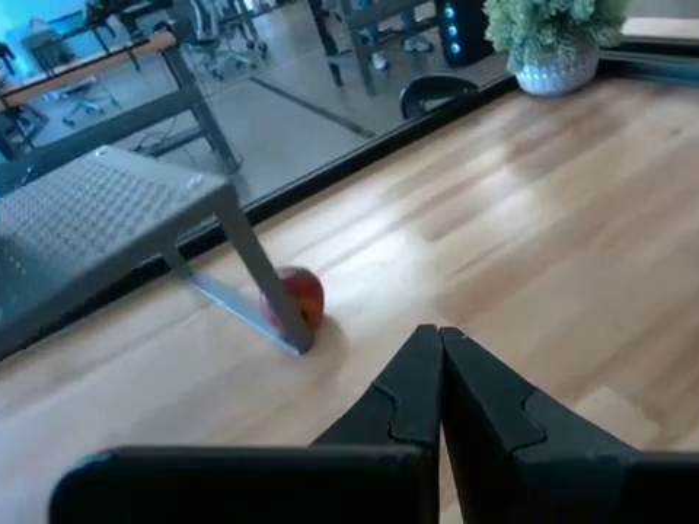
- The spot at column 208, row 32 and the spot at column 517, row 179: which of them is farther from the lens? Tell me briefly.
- Probably the spot at column 208, row 32.
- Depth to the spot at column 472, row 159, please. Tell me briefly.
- Looks like 481 millimeters.
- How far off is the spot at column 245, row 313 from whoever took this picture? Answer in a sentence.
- I'd say 395 millimeters.
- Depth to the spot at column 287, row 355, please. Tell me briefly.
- Estimated at 340 millimeters.
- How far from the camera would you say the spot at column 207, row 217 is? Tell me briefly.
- About 262 millimeters.
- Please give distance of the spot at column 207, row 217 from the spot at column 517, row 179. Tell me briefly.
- Around 288 millimeters, point to point.
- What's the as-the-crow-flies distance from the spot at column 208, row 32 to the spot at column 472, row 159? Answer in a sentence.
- My estimate is 4586 millimeters.
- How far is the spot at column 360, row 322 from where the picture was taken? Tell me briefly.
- About 343 millimeters.
